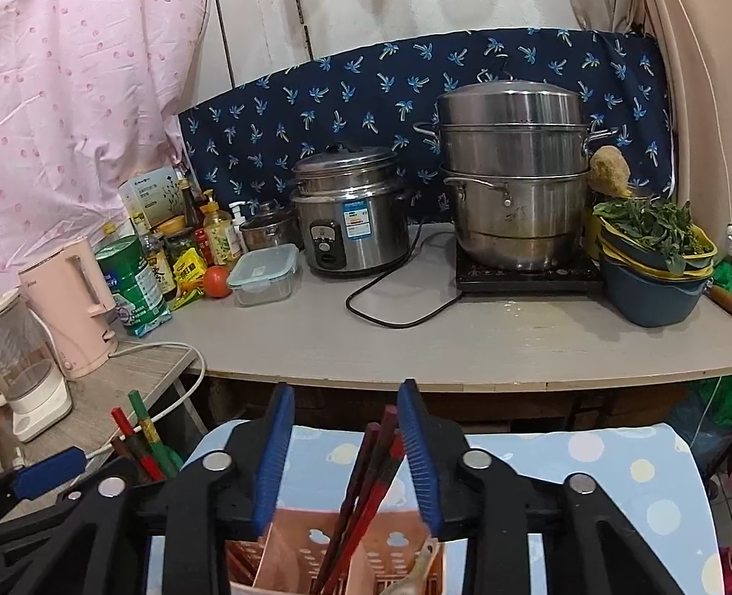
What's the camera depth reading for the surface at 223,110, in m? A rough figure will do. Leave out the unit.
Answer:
0.94
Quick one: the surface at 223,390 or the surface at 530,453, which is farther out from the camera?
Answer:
surface at 223,390
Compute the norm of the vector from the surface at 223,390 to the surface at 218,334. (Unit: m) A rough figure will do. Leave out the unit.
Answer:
0.17
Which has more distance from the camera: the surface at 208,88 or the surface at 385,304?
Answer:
surface at 208,88
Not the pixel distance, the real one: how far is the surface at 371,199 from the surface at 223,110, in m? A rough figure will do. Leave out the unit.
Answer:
0.63
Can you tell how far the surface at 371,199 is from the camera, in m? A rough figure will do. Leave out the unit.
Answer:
0.70
